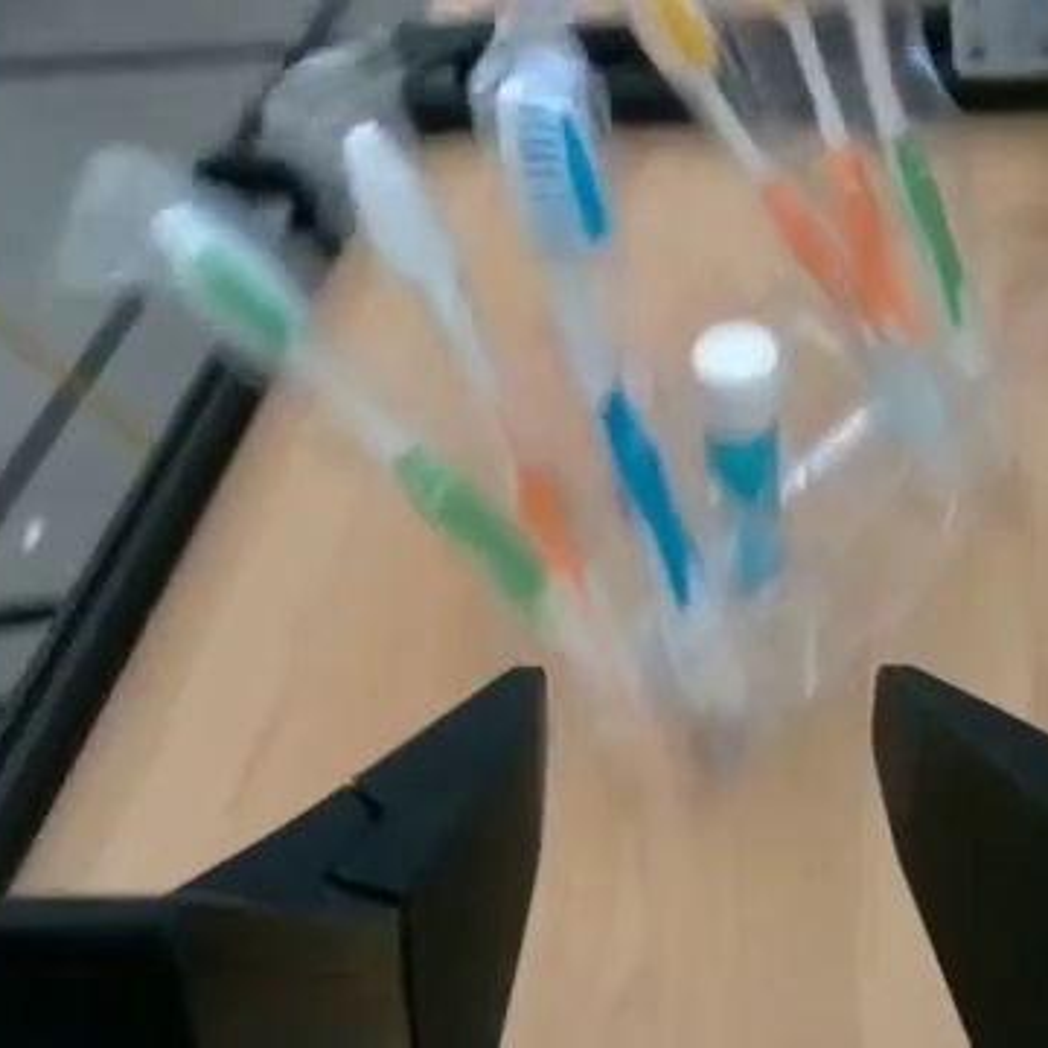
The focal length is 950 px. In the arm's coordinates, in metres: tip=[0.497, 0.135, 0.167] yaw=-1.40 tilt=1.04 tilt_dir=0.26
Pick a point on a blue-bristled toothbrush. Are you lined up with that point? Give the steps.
Blue-bristled toothbrush: at (542, 112)
Where the gripper would land if it went straight down: (767, 1015)
Offset right in the image: about -0.020 m
Offset up in the image: about 0.107 m
Image right, in the arm's axes = (cos(yaw), sin(yaw)) = (cos(-1.40), sin(-1.40)) = (0.170, -0.985)
Image up, in the arm's axes = (-sin(yaw), cos(yaw)) = (0.985, 0.170)
Move = offset right * image right + offset up * image up = -0.020 * (0.170, -0.985) + 0.107 * (0.985, 0.170) = (0.102, 0.038) m
Target = tip + move = (0.497, 0.135) + (0.102, 0.038) = (0.599, 0.173) m
Length of the move = sqrt(0.102^2 + 0.038^2) = 0.109 m
Lined up (within 0.02 m)? 0.109 >= 0.02, so no
